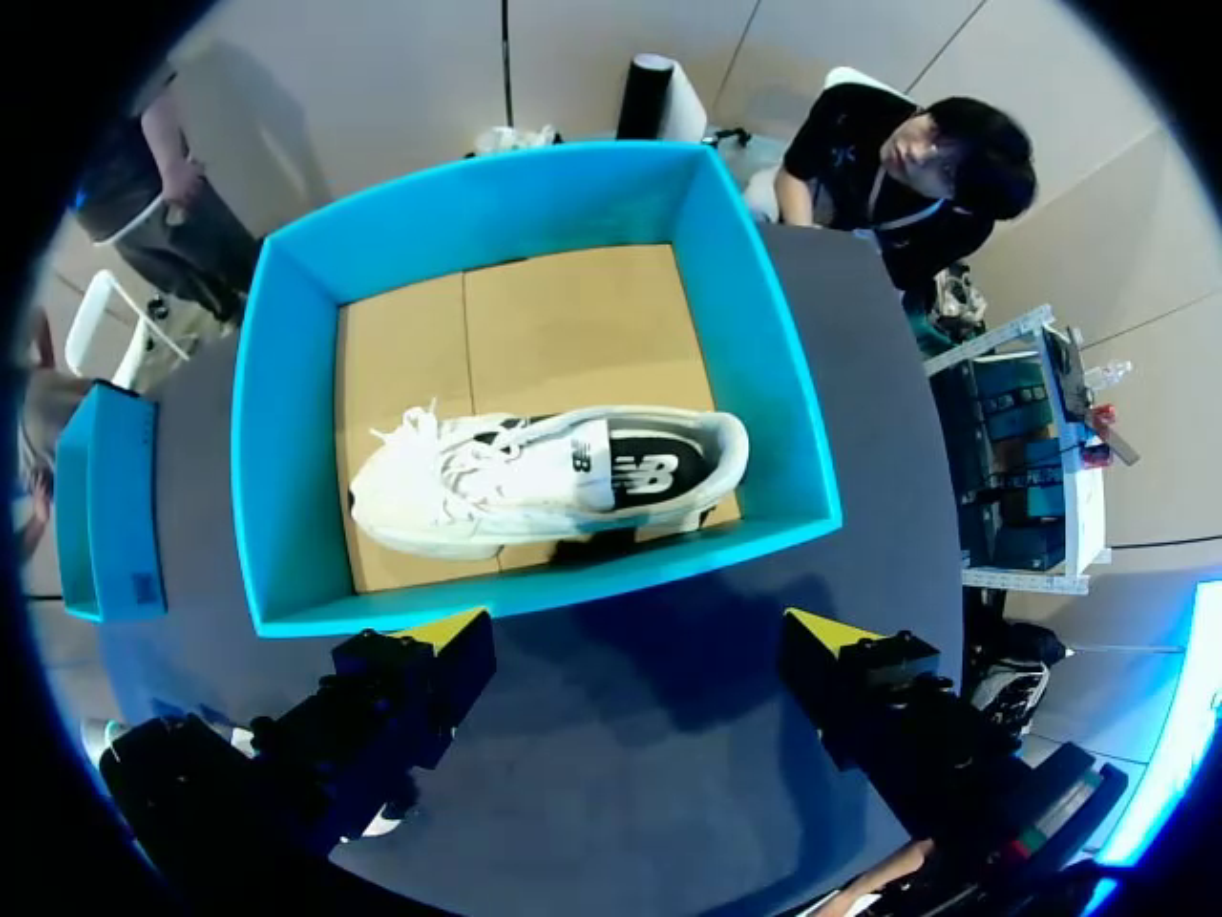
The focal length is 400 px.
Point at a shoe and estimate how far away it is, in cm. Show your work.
Location: (461, 488)
Opposite edges: (547, 417), (547, 541)
Size in pixels = 541 − 417 = 124 px
Real size ≈ 7.8 cm
Distance from the camera = focal length × real size / size in pixels = 400 × 7.8 / 124 = 25.2 cm
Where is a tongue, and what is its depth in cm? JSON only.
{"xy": [562, 469], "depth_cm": 22.7}
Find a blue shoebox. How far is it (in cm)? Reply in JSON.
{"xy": [468, 214], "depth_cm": 26.0}
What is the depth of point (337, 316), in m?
0.303
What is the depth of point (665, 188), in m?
0.284
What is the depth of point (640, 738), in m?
0.311
